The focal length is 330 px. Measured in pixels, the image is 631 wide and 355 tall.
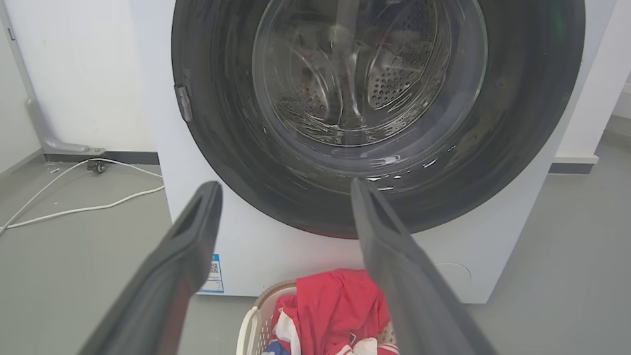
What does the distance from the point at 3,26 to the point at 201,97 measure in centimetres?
99.7

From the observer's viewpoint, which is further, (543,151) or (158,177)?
(158,177)

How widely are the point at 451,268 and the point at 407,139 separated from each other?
27.6 centimetres

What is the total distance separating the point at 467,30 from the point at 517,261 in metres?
0.655

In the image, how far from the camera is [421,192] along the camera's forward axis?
0.485 m

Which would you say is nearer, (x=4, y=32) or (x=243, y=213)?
(x=243, y=213)

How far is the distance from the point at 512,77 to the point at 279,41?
301mm

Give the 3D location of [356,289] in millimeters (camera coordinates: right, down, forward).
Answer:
(66, 184, 545)

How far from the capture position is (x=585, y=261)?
837 millimetres

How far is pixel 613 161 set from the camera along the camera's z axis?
4.267 feet

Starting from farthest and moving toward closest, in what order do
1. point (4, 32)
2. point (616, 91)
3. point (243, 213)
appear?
point (616, 91) > point (4, 32) > point (243, 213)

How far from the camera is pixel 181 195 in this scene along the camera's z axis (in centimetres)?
53.5

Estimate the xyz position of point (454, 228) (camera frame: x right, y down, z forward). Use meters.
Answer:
(0.239, 0.088, 0.574)

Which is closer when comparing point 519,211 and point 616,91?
point 519,211

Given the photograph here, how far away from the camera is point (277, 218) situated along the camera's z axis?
1.683ft

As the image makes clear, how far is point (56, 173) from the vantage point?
43.56 inches

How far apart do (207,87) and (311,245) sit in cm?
32.7

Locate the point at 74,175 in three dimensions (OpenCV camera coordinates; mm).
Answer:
(-850, -5, 1100)

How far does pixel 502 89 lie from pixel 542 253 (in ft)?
2.117

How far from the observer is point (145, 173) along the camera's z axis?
113.7cm

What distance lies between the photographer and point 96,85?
1.022 m

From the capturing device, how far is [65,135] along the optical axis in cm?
111.5

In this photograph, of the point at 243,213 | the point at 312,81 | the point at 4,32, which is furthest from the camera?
the point at 4,32
